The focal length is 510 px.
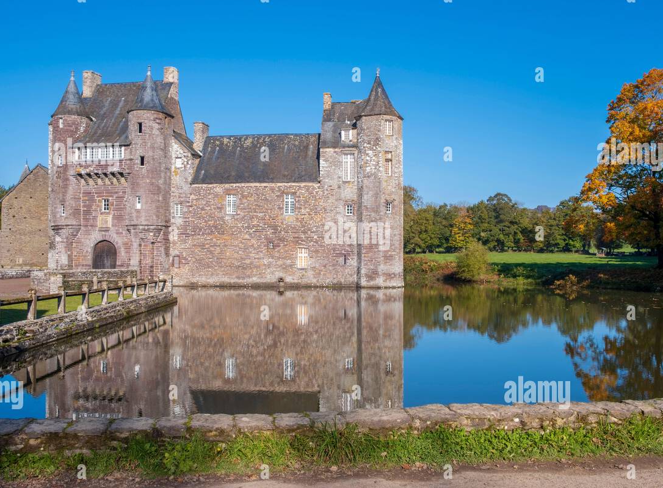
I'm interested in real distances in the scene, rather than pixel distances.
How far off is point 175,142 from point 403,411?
31973 millimetres

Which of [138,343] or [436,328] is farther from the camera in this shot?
[436,328]

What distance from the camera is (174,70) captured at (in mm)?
35471

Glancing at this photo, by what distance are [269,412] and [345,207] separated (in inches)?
1006

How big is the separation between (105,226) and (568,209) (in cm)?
6005

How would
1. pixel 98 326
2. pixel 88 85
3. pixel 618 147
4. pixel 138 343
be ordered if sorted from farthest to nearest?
pixel 88 85 → pixel 618 147 → pixel 98 326 → pixel 138 343

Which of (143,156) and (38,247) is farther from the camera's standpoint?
(38,247)

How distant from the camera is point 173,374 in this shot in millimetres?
10304

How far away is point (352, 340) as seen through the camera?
14.1 m

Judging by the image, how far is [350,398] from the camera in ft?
28.7

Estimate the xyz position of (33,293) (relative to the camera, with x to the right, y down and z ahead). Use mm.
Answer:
(-7518, 1259, 13253)

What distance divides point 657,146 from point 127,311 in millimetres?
28682

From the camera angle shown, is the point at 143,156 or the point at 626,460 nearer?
the point at 626,460

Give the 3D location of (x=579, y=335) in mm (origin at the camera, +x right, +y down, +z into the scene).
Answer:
(7463, 2731, 14893)

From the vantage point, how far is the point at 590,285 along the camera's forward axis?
32.4 metres

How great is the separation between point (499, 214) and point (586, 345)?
68.4m

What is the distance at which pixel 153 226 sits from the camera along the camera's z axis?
31522mm

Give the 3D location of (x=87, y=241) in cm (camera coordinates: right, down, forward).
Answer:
(-1517, -13, 3267)

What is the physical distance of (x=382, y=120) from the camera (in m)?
31.1

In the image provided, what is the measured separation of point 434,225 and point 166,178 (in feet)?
142

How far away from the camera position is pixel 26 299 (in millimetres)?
13425

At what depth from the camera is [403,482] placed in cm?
468

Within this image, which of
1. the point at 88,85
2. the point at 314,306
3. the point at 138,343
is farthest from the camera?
the point at 88,85
